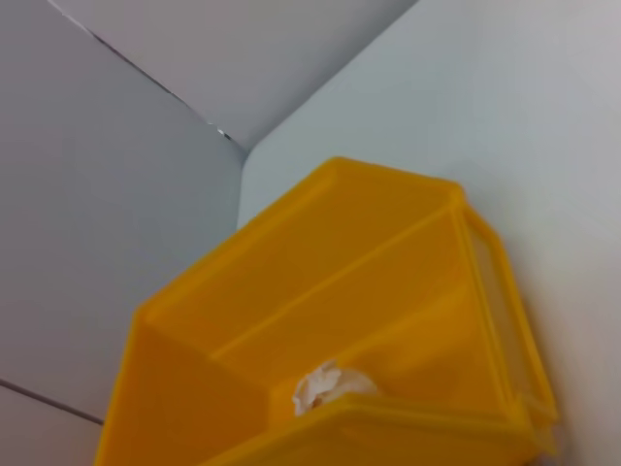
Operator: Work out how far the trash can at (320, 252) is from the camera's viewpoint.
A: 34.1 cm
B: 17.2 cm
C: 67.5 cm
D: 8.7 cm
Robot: A
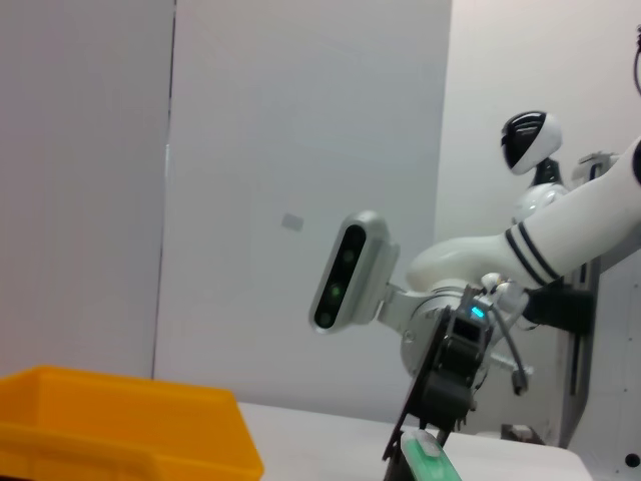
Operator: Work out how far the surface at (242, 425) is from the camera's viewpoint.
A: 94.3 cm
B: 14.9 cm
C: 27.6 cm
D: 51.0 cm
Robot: D
